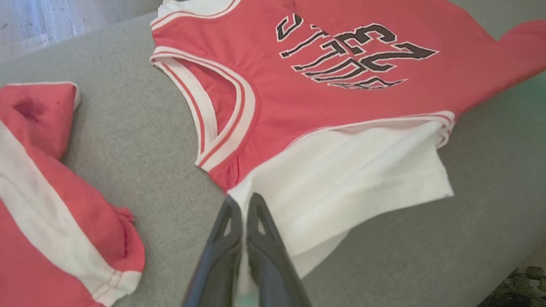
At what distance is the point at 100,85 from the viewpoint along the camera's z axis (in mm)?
271

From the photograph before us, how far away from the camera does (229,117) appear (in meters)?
0.26

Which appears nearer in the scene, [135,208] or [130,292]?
[130,292]

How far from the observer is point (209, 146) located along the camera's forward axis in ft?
0.77

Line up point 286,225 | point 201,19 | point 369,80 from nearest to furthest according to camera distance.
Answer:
1. point 286,225
2. point 369,80
3. point 201,19

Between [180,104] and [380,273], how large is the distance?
235 millimetres

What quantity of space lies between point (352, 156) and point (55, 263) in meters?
0.20

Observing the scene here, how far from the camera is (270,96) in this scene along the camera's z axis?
0.26 metres

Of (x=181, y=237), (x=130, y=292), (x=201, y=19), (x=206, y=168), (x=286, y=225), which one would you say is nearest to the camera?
(x=286, y=225)

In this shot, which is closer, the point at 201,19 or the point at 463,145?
the point at 463,145

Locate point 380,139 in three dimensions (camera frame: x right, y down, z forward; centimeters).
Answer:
(5.6, -0.7, 14.7)

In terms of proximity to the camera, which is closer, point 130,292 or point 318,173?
point 318,173

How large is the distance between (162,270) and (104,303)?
1.68 inches

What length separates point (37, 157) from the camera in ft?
0.58

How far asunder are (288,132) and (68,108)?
20.5 centimetres

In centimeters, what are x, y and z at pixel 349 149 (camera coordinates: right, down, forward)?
(3.8, -0.2, 14.1)

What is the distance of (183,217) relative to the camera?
0.666 feet

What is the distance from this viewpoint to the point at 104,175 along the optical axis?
0.21 m

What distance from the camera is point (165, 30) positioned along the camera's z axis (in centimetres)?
31.9

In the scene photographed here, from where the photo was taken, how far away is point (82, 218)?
164mm

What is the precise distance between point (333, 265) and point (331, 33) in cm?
27.0

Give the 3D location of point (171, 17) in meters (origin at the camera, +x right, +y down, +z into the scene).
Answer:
(-0.122, -0.164, 0.321)

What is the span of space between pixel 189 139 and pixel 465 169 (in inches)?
10.42
